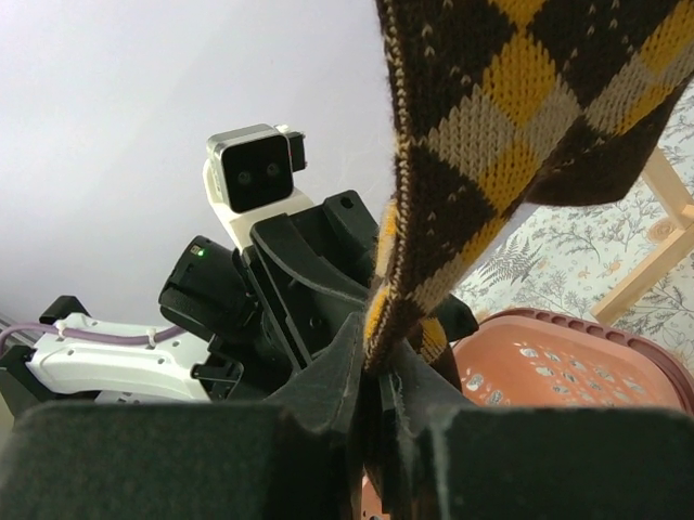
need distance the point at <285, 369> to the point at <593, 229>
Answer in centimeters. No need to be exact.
46 centimeters or so.
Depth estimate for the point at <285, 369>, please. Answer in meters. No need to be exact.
0.36 meters or so.
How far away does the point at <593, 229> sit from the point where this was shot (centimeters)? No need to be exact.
Close to 60 centimeters.
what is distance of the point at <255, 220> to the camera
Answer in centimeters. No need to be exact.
Somewhere near 28 centimeters.
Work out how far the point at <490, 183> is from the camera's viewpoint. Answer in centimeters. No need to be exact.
Close to 8 centimeters.
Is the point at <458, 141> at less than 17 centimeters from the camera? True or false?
True.
